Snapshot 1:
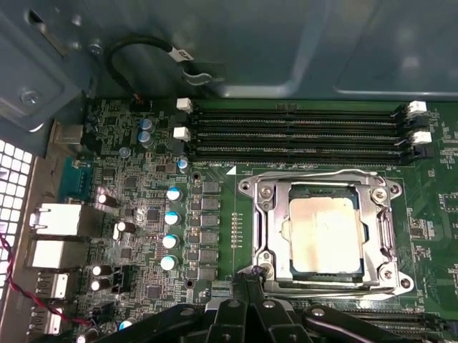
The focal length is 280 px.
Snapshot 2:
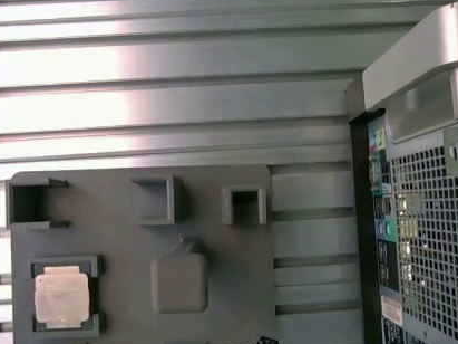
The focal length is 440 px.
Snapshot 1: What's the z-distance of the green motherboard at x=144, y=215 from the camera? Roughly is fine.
Approximately 0.18 m
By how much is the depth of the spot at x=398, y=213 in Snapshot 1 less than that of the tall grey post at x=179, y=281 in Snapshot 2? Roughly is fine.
0.05 m
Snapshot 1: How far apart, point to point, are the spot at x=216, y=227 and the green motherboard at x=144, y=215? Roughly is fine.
Approximately 0.05 m
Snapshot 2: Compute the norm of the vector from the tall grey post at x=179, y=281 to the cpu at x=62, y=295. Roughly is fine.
Approximately 0.16 m
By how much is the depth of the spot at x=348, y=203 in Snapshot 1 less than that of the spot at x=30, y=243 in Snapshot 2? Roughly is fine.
0.19 m
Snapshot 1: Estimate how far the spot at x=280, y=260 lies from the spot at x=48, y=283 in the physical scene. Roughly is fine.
Approximately 0.13 m
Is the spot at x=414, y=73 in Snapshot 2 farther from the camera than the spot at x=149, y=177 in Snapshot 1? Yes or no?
Yes
